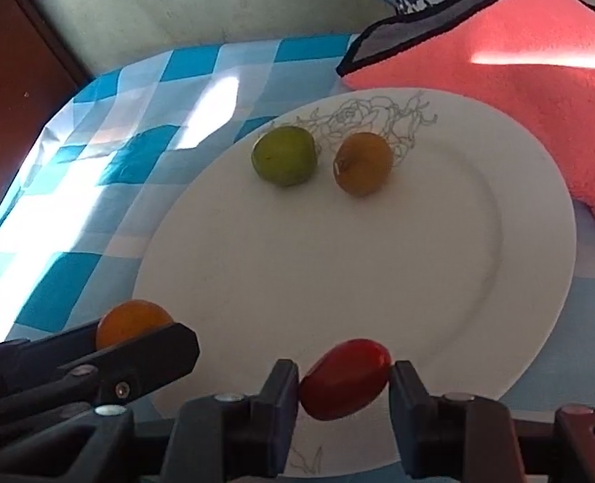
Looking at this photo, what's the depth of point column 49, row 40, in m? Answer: Estimated at 0.464 metres.
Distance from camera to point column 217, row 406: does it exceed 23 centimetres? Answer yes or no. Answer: no
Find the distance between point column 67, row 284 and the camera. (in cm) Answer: Estimated at 31.4 centimetres.
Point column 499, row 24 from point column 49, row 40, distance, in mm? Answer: It's about 413 millimetres.
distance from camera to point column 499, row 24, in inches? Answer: About 10.3 inches from the camera.
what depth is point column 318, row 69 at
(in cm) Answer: I'd say 35.3 centimetres.
